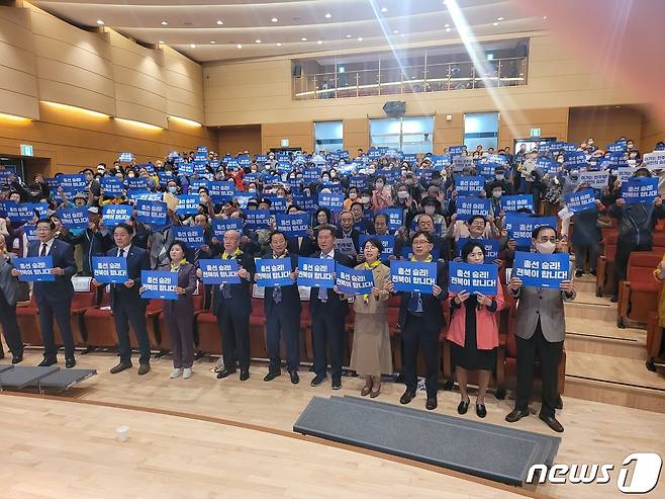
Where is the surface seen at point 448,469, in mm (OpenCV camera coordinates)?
(574, 1089, 2199)

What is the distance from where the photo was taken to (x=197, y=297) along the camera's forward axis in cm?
436

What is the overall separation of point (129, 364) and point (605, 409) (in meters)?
3.91

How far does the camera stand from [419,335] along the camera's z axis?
317 centimetres

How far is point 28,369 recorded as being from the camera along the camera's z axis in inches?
141

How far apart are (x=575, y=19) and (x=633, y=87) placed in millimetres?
2402

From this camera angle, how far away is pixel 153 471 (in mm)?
2197

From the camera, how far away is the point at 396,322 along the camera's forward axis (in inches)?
148

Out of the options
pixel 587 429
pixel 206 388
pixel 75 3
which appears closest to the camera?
pixel 587 429

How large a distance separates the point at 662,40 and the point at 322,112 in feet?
38.7

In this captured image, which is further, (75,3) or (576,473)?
(75,3)

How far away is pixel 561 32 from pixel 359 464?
13489 mm

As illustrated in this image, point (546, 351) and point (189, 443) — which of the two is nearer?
point (189, 443)

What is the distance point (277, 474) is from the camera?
2160 millimetres

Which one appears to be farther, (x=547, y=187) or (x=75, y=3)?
(x=75, y=3)

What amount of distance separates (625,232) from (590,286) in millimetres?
779

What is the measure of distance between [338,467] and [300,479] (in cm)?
20

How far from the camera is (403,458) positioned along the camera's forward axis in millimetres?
2291

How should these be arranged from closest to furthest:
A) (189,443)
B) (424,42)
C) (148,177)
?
(189,443)
(148,177)
(424,42)

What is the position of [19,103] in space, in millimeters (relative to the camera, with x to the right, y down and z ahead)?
(-7186, -3344, 10180)

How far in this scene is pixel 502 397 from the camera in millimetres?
3322

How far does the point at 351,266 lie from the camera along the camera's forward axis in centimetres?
351

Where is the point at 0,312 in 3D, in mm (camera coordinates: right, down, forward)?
(-3024, 571, 4035)
